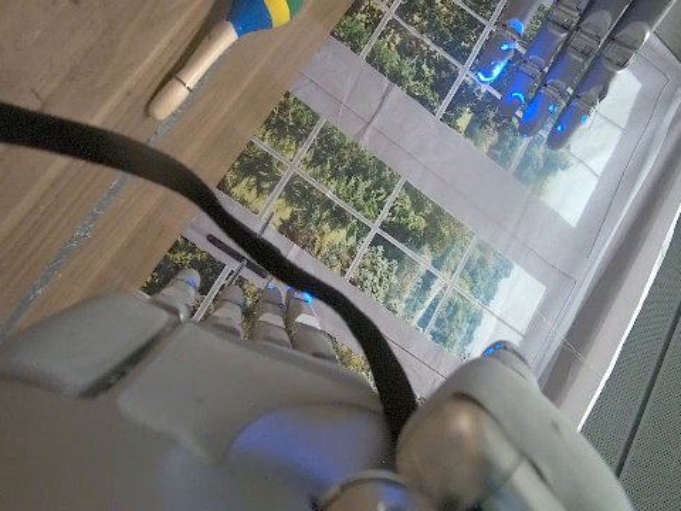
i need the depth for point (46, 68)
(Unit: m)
0.18 m
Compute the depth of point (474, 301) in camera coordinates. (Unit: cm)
67 cm
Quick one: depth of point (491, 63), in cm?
21 cm
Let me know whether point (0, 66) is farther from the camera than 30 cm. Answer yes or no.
no
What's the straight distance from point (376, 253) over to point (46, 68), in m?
0.52 m
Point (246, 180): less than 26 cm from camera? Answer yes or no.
no
